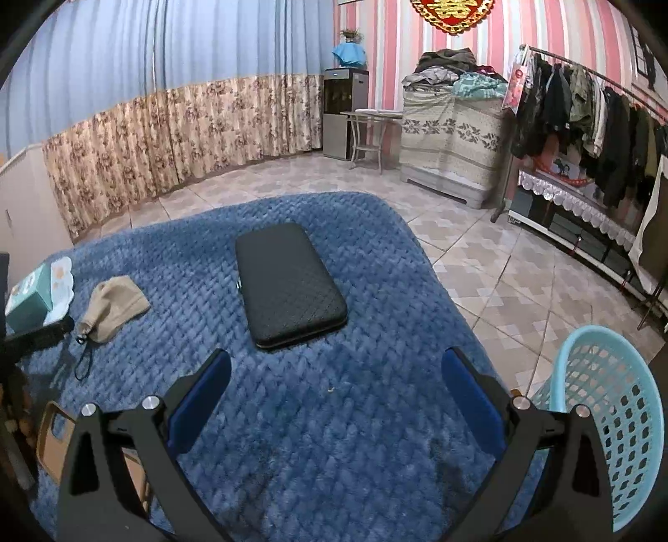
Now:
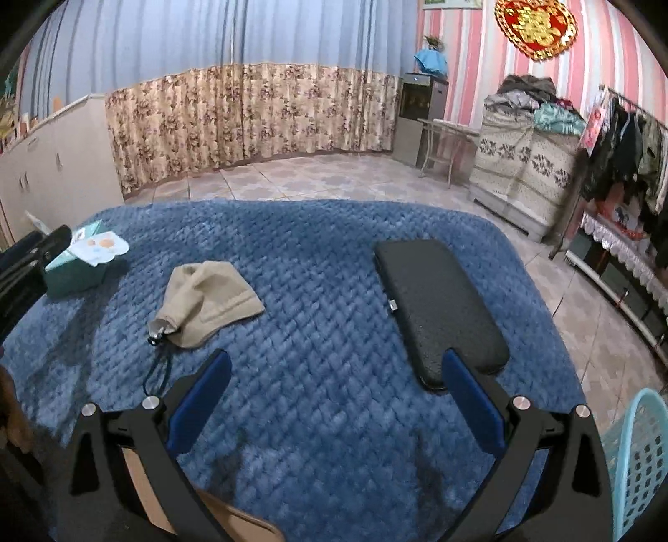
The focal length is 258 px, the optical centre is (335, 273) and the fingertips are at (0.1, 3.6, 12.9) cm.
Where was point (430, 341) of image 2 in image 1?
[265, 308]
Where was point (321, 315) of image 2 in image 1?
[187, 302]
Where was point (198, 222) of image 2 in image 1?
[113, 250]
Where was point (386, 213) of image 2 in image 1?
[256, 209]
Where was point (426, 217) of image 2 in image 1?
[293, 204]
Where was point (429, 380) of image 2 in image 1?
[259, 340]
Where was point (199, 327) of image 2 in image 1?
[107, 325]
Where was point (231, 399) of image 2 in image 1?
[125, 371]
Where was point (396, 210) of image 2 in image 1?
[266, 204]
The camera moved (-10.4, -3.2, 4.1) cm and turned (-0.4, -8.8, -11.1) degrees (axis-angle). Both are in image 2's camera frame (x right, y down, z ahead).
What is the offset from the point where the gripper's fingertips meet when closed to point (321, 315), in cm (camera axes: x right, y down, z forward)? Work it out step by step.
In image 1: (187, 302)
Lens distortion: too large to triangulate
Depth ≈ 20.7 cm
Right of the camera = (x − centre x) × depth / focal length = (321 − 335) × 20.7 / 258 = -1.1 cm
Down from the camera = (y − centre y) × depth / focal length = (315 − 273) × 20.7 / 258 = 3.4 cm
From the fingertips = (right, down, depth) − fingertips = (-1.1, 3.4, 20.7) − (0.1, 3.6, 12.9) = (-1.2, -0.2, 7.8) cm
If I closed now, would that point be between the fingertips? no
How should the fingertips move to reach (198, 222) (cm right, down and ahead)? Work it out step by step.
In image 1: (113, 250)
Lens distortion: too large to triangulate
Depth ≈ 29.1 cm
Right of the camera ≈ -17.5 cm
Down from the camera ≈ -6.6 cm
From the fingertips = (right, down, depth) − fingertips = (-17.5, -6.6, 29.1) − (0.1, 3.6, 12.9) = (-17.6, -10.2, 16.2) cm
If I closed now, would that point be between the fingertips? no
